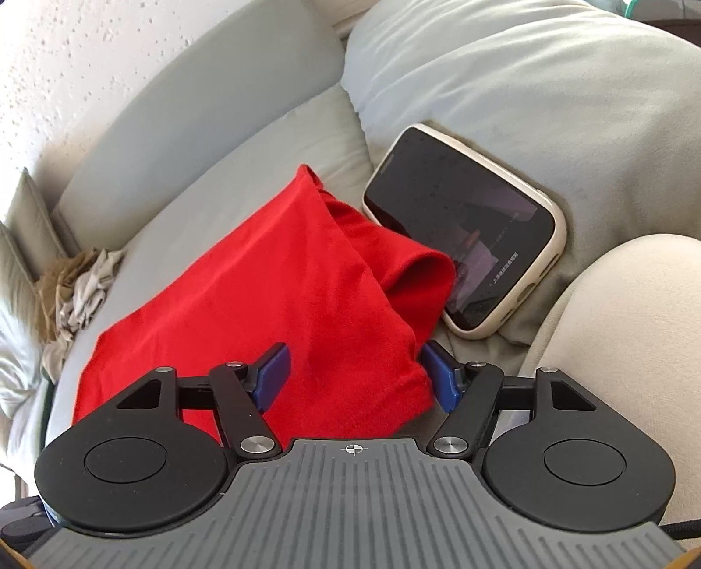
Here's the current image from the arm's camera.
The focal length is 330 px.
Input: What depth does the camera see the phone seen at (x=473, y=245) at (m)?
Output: Around 0.17 m.
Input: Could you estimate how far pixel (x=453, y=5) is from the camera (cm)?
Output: Its depth is about 26 cm.
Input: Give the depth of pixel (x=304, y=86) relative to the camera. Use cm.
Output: Roughly 52 cm.
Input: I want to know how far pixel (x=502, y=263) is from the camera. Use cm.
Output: Roughly 15 cm.
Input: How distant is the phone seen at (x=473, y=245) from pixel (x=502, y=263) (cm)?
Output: The distance is about 2 cm.
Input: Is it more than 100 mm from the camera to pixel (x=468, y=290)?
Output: yes
